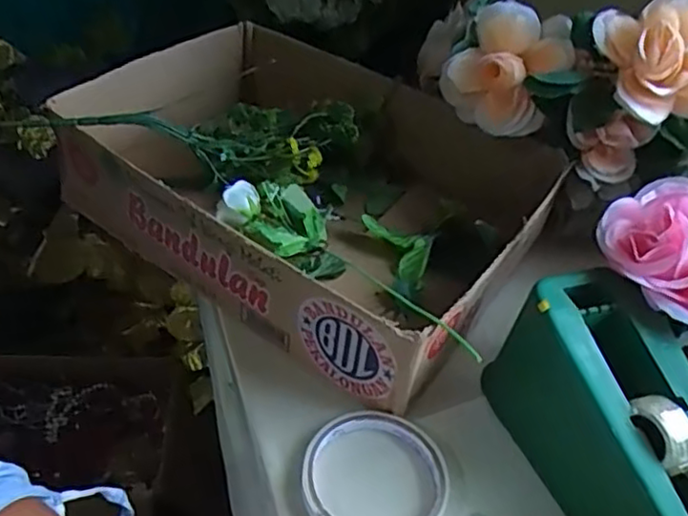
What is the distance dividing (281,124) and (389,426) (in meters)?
0.302

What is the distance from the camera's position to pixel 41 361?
103.3 centimetres

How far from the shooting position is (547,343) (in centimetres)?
38.8

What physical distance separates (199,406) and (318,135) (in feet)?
1.946

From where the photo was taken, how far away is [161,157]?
599 millimetres

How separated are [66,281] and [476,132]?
0.722 m

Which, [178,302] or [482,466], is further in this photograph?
[178,302]

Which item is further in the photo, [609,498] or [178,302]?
[178,302]

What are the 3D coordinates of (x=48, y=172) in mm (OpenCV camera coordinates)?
(-519, -151, 1113)

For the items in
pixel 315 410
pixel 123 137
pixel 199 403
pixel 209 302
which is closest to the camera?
pixel 315 410

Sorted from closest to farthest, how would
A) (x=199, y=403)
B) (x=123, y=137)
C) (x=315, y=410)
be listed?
(x=315, y=410), (x=123, y=137), (x=199, y=403)

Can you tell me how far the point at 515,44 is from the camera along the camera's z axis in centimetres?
50.4

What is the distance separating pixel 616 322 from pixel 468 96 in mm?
226

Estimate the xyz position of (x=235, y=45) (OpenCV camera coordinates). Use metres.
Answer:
(-0.111, -0.215, 0.650)

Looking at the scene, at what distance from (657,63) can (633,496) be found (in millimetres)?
278

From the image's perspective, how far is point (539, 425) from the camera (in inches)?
15.58

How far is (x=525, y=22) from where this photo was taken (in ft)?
1.642

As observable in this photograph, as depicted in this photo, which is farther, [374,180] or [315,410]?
[374,180]

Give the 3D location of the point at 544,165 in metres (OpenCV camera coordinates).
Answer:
(0.158, -0.073, 0.522)

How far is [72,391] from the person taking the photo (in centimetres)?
101.8

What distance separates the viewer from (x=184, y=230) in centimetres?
46.3

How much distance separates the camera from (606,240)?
0.405 metres

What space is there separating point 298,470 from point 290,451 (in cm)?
1.6
